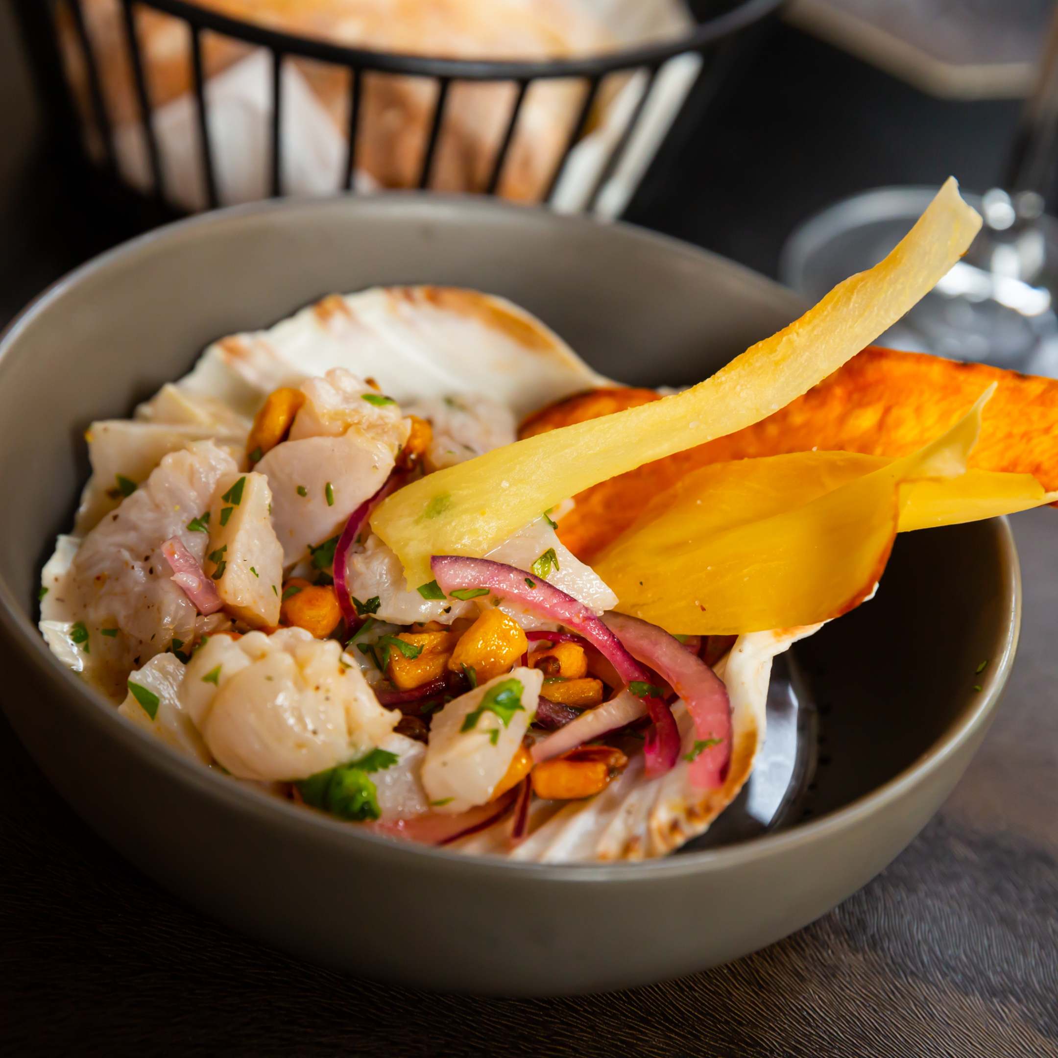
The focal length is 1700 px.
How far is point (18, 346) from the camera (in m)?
0.289
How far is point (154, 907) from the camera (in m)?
0.262
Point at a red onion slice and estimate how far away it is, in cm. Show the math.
Pixel: (569, 618)
Opposite edges: (436, 554), (677, 732)
Apparent size = sqrt((677 - 436)^2 + (732 - 554)^2) = 300 px
Actual size ≈ 4.9 cm
Distance from the camera = focal length * actual size / apparent size = 1700 * 4.9 / 300 = 27.8 cm
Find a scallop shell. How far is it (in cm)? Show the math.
Pixel: (664, 796)
Opposite edges: (538, 862), (817, 627)
Apparent size = sqrt((817 - 538)^2 + (862 - 627)^2) = 365 px
Actual size ≈ 5.5 cm
Distance from the camera = focal length * actual size / apparent size = 1700 * 5.5 / 365 = 25.6 cm
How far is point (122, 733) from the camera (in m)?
0.233
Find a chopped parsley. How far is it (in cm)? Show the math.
Pixel: (348, 787)
Opposite edges: (306, 803), (396, 762)
Apparent size = sqrt((396 - 306)^2 + (803 - 762)^2) = 99 px
Actual size ≈ 1.5 cm
Distance from the camera = focal length * actual size / apparent size = 1700 * 1.5 / 99 = 25.8 cm
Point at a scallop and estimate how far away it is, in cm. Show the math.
Pixel: (141, 568)
Opposite edges: (96, 674), (198, 441)
Apparent size = sqrt((198 - 96)^2 + (674 - 441)^2) = 254 px
Actual size ≈ 4.3 cm
Distance from the camera = focal length * actual size / apparent size = 1700 * 4.3 / 254 = 28.8 cm
